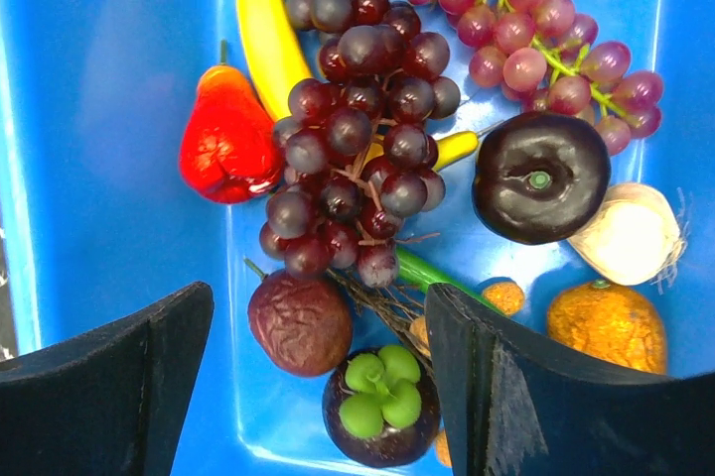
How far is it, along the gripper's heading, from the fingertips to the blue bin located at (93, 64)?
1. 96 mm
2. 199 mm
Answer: 1
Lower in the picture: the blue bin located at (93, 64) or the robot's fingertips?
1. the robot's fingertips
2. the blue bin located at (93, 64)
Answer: 1
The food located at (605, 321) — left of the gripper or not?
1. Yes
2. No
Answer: 2
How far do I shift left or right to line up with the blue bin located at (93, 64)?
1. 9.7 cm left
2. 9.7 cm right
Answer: 1
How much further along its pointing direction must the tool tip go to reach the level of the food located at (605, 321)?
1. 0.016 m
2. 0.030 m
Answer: 1
